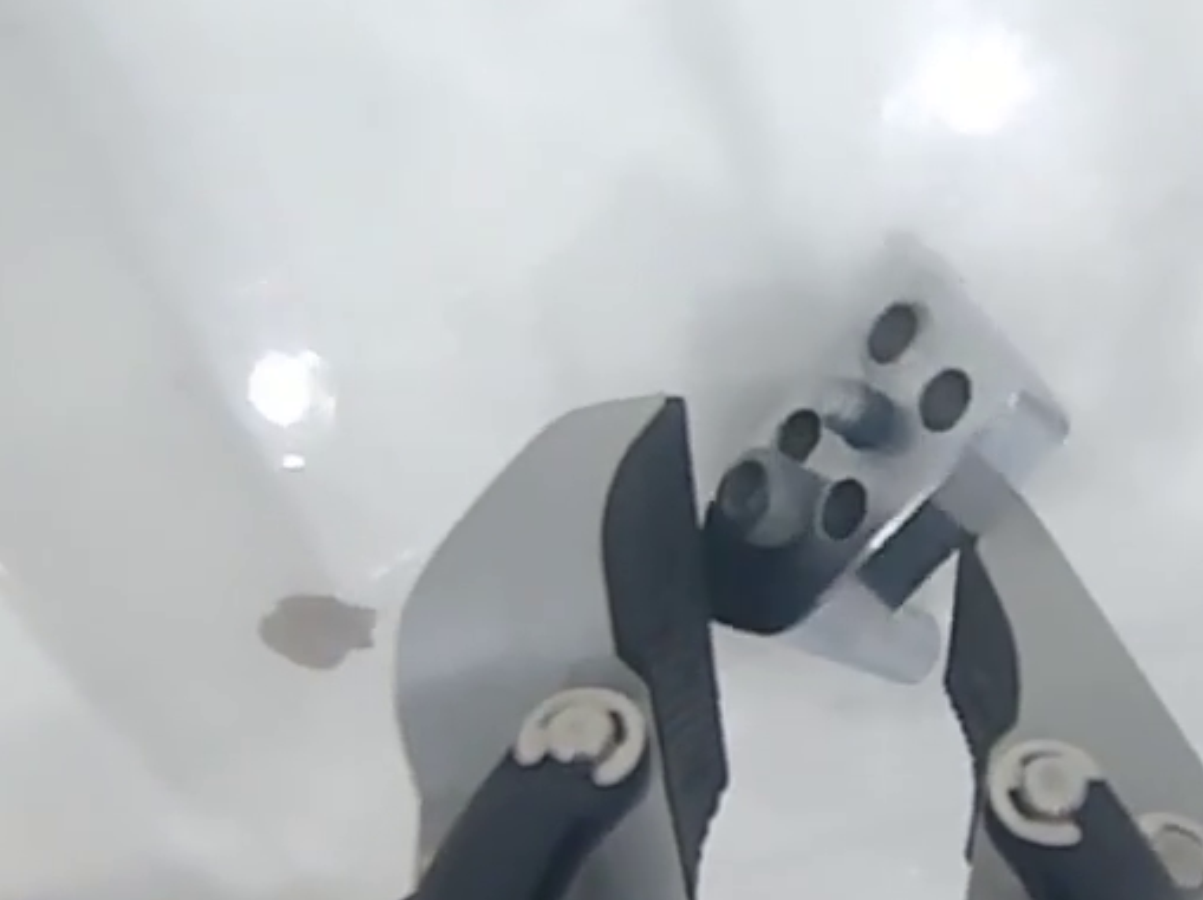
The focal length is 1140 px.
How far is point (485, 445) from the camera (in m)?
0.144
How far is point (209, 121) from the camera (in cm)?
12.2
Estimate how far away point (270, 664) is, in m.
0.156
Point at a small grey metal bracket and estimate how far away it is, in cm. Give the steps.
Location: (901, 445)
Edges: (791, 636), (976, 306)
Apparent size = √((976 − 791)² + (636 − 306)²) = 378 px
Physical size ≈ 4.4 cm
Depth = focal length × physical size / apparent size = 1140 × 4.4 / 378 = 13.3 cm
